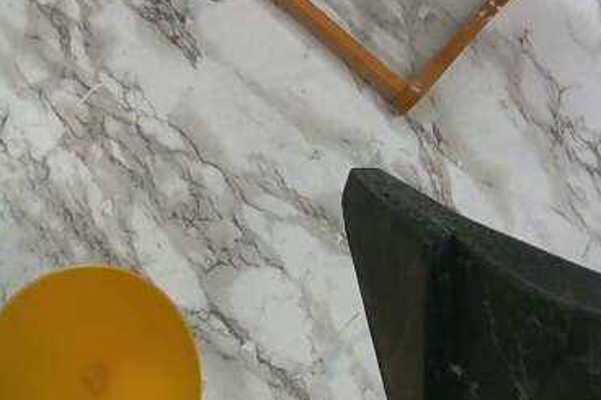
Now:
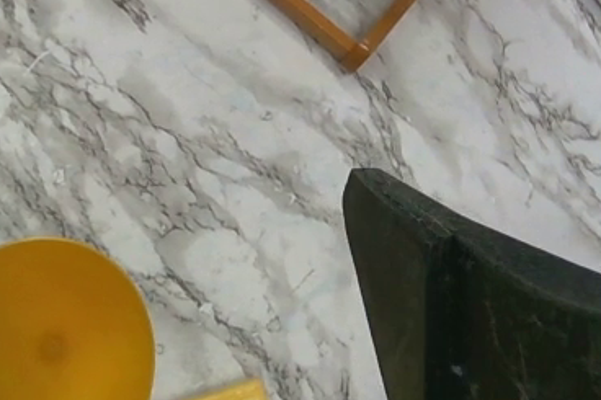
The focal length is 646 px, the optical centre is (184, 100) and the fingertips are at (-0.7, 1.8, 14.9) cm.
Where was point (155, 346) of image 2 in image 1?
[201, 380]
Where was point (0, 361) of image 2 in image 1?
[45, 389]
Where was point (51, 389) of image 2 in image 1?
out of view
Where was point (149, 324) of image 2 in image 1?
[195, 355]
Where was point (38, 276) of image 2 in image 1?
[86, 304]
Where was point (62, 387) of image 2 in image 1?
out of view
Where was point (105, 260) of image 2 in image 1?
[149, 288]
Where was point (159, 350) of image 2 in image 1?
[203, 385]
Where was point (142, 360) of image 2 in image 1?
[187, 393]
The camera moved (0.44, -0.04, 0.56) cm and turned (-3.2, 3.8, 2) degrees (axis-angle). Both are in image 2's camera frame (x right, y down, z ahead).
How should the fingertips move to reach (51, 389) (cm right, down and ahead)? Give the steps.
Same point in image 1: out of view, so can't triangulate
Depth ≈ 29.0 cm
Right of the camera = (x - centre x) * depth / focal length = (51 - 184) * 29.0 / 646 = -6.0 cm
Down from the camera = (y - centre y) * depth / focal length = (389 - 100) * 29.0 / 646 = 13.0 cm
From the fingertips = (right, down, depth) - fingertips = (-6.0, 13.0, 29.0) - (-0.7, 1.8, 14.9) = (-5.3, 11.2, 14.1) cm
Would closing now pinch that exact spot? no
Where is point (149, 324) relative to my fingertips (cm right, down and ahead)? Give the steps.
Same point in image 1: (195, 355)
Lens distortion: small, but the point shifts too little to triangulate reliably
Depth ≈ 22.8 cm
Right of the camera = (x - centre x) * depth / focal length = (149 - 184) * 22.8 / 646 = -1.2 cm
Down from the camera = (y - centre y) * depth / focal length = (324 - 100) * 22.8 / 646 = 7.9 cm
From the fingertips = (right, down, depth) - fingertips = (-1.2, 7.9, 22.8) - (-0.7, 1.8, 14.9) = (-0.5, 6.1, 7.9) cm
Would closing now pinch that exact spot? no
